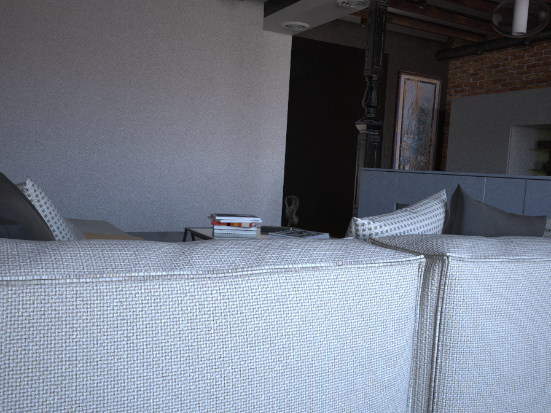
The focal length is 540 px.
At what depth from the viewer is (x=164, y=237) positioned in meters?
5.69

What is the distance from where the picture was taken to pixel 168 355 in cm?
83

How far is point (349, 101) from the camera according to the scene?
8190mm

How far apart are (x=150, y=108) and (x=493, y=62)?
4.50 m

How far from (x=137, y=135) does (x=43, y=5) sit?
5.04 ft

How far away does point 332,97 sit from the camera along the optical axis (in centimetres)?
861

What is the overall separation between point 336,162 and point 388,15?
256 cm

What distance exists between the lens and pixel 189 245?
38.3 inches

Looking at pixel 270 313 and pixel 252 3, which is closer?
pixel 270 313

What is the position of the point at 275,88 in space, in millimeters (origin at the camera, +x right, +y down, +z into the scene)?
(1, -1442, 6646)

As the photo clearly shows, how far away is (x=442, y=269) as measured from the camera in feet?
3.66

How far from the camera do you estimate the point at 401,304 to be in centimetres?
105

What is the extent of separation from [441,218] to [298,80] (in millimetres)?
8273

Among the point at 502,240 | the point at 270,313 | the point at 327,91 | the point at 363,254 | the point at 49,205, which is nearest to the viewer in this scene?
the point at 270,313

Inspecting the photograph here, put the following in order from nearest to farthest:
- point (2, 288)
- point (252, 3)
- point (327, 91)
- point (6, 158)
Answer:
point (2, 288) → point (6, 158) → point (252, 3) → point (327, 91)

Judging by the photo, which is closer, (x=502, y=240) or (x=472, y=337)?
(x=472, y=337)

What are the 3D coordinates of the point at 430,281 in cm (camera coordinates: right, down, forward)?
(32, 16, 113)

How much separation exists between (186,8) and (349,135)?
3.18m

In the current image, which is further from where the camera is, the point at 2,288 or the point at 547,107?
the point at 547,107

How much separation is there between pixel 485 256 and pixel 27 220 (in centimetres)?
104

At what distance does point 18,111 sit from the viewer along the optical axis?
5.38m

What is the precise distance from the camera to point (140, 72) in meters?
5.89

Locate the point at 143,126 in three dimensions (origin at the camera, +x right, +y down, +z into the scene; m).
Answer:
(-1.44, -0.87, 5.96)
